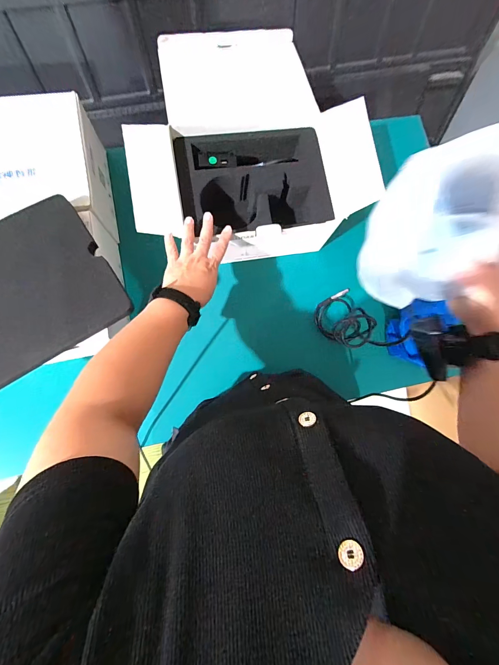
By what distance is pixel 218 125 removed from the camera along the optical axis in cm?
51.5

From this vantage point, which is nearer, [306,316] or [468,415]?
[468,415]

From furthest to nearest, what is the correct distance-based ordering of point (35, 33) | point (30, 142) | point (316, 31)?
point (316, 31), point (35, 33), point (30, 142)

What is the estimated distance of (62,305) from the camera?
0.404 meters

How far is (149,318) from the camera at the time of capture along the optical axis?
0.314 meters

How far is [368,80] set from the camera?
0.790m

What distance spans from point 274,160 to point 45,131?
37.1cm

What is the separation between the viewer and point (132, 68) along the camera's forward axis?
68.7 centimetres

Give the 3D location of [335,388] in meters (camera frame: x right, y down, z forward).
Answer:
(0.177, 0.114, 0.590)

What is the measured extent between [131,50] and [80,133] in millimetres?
396

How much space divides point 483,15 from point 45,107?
1.086 meters

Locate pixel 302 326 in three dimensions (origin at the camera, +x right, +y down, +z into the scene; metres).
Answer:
(0.111, -0.013, 0.605)

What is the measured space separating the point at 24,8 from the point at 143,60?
0.737ft

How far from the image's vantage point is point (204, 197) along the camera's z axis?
0.497 m

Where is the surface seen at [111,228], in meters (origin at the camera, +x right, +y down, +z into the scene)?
(-0.257, -0.195, 0.538)

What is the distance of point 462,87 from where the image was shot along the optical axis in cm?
92.9

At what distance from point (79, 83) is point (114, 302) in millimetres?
641

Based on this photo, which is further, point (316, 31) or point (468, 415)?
point (316, 31)

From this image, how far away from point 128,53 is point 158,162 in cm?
44.9

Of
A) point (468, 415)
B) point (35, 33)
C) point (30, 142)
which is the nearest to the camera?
point (468, 415)

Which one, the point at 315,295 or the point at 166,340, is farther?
the point at 315,295

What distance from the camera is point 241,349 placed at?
1.858 feet

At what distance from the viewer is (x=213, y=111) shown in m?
0.512
